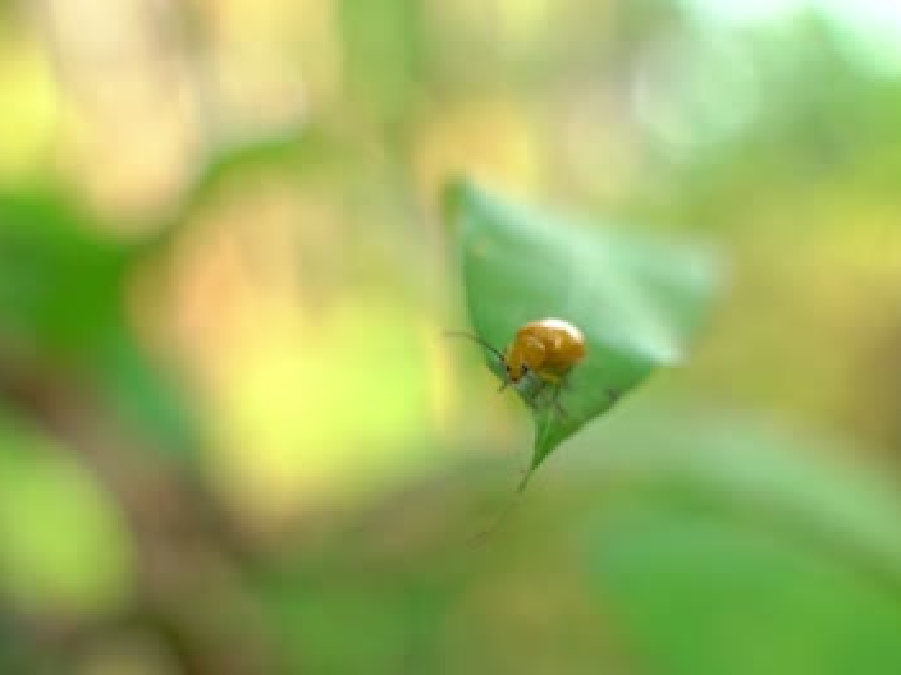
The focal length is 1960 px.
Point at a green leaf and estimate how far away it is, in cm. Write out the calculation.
Location: (579, 292)
Edges: (449, 216), (677, 361)
Apparent size = sqrt((677 - 449)**2 + (361 - 216)**2) = 270 px
True size ~ 2.2 cm
Distance from the camera = focal length * true size / apparent size = 1960 * 2.2 / 270 = 16.0 cm
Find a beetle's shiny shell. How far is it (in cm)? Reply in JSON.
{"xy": [543, 351], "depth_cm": 14.9}
